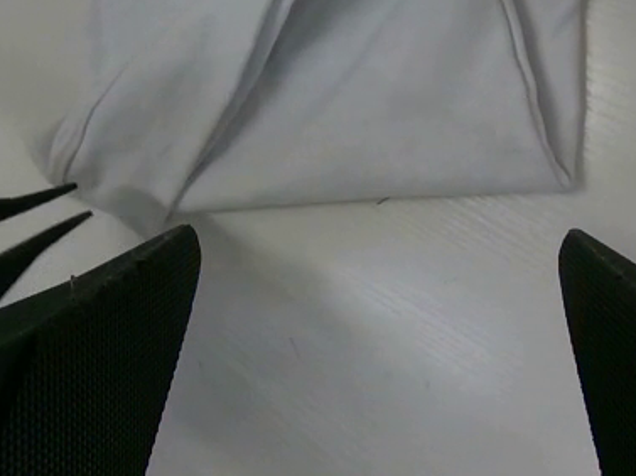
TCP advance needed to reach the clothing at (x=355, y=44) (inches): 6.9
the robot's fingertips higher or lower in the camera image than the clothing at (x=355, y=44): lower
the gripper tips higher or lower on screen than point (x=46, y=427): higher
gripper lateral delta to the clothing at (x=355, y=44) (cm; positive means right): -2.0
